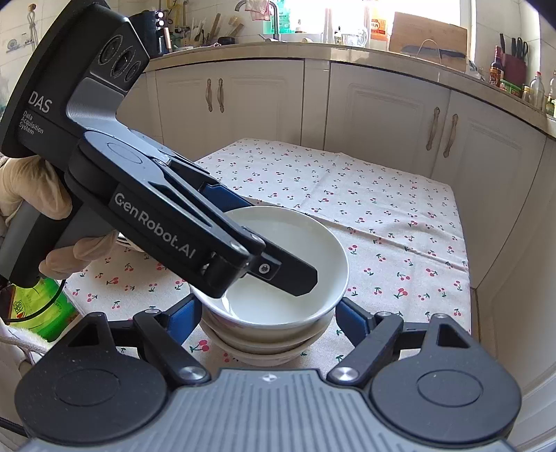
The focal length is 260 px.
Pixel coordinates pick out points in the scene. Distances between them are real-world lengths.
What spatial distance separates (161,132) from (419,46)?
1299mm

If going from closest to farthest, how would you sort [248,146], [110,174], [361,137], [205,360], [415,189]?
[110,174]
[205,360]
[415,189]
[248,146]
[361,137]

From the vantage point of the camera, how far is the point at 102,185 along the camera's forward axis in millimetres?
73

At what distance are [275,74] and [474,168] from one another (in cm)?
72.5

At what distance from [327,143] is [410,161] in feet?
0.948

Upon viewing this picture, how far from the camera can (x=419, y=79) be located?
0.550 m

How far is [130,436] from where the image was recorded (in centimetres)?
3.2

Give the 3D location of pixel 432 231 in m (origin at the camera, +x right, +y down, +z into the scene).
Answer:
(0.256, -0.011, 0.348)

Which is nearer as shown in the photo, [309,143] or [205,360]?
[205,360]

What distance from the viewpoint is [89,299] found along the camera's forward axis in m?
0.249

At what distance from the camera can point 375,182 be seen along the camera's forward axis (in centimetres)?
48.0

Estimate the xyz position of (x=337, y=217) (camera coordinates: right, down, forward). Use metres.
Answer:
(0.104, -0.032, 0.381)

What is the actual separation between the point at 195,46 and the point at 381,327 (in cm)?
168.5

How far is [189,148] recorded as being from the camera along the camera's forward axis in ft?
3.750

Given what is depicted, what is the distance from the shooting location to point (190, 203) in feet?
0.298

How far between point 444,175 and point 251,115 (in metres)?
0.719

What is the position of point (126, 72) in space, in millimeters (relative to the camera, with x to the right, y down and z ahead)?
(-83, -96, 110)

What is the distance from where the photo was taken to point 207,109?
968 mm

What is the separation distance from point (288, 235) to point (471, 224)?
33.81 inches

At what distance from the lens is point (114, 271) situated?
0.291 metres

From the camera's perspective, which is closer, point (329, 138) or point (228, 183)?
point (228, 183)

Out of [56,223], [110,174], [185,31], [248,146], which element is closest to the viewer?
[110,174]

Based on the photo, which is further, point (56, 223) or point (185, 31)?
point (185, 31)
